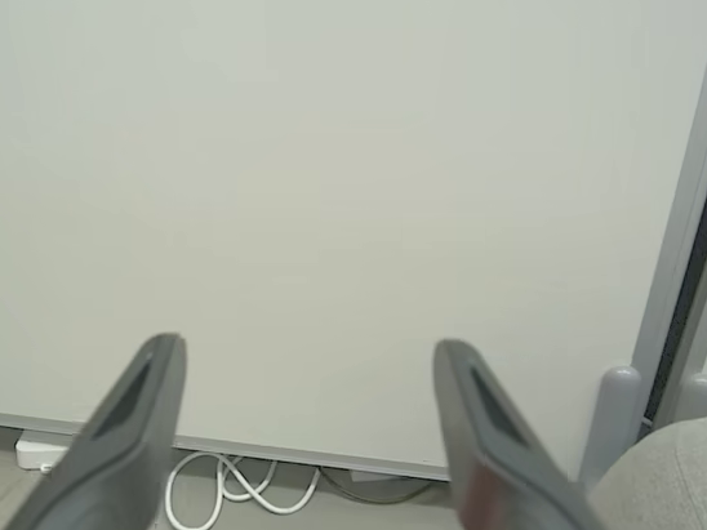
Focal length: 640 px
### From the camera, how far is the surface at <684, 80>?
Estimated at 0.597 m.

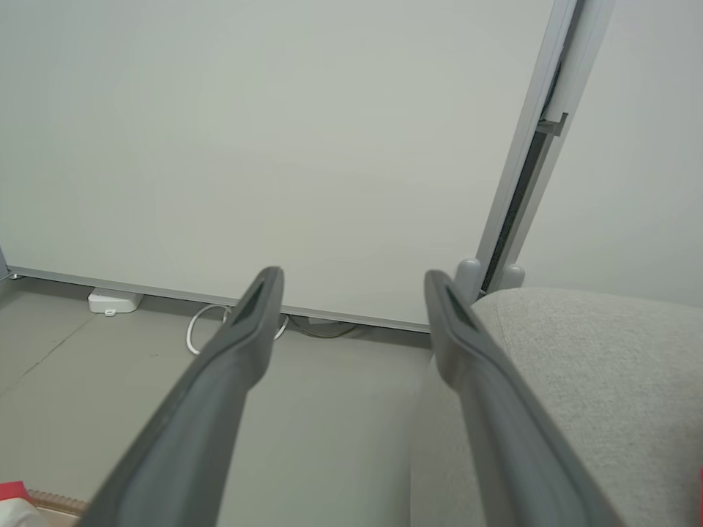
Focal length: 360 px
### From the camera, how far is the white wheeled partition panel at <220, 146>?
Estimated at 0.582 m.

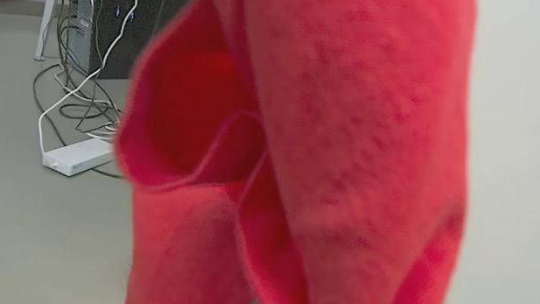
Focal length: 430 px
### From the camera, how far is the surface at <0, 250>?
Estimated at 0.932 m.

